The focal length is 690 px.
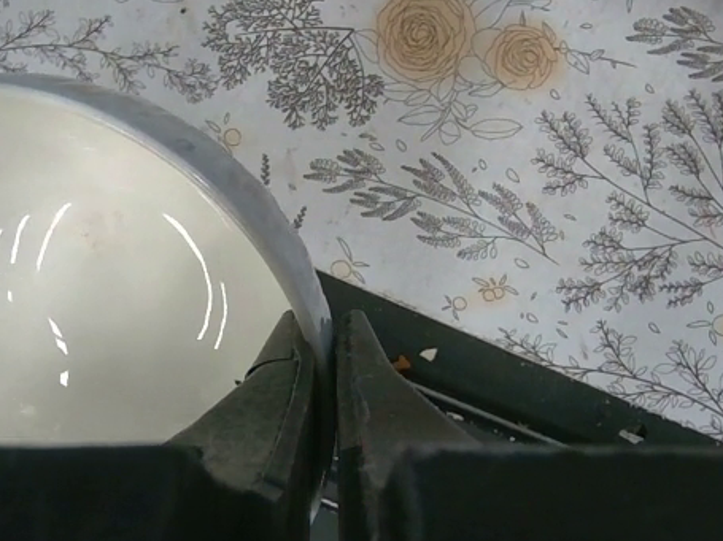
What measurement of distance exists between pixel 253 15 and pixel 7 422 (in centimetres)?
19.3

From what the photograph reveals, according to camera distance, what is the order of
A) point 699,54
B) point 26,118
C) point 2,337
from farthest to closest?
point 699,54 > point 2,337 > point 26,118

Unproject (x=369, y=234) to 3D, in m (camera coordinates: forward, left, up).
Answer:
(0.292, -0.003, 0.016)

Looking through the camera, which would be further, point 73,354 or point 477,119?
point 477,119

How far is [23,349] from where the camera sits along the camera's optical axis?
160mm

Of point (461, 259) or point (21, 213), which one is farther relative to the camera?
point (461, 259)

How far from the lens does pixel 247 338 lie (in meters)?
0.155

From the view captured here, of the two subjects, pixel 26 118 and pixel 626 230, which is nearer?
pixel 26 118

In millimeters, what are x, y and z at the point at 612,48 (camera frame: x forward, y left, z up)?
(278, -101, 90)

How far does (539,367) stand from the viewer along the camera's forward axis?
0.299 m

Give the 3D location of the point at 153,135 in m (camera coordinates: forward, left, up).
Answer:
(0.108, 0.033, 0.022)

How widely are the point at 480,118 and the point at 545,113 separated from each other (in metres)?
0.026

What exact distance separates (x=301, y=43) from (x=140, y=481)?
0.272m

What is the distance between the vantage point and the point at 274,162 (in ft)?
0.953

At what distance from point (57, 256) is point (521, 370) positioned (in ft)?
0.673

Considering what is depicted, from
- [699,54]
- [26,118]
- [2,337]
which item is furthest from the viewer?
[699,54]

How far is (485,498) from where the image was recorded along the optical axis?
0.033 metres

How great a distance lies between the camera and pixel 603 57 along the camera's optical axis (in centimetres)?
27.9

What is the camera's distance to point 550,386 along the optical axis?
30.0 centimetres

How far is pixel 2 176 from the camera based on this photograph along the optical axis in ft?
0.454

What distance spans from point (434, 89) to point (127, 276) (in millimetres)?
170

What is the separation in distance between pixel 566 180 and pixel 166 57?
0.176 metres

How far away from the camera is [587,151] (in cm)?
28.4
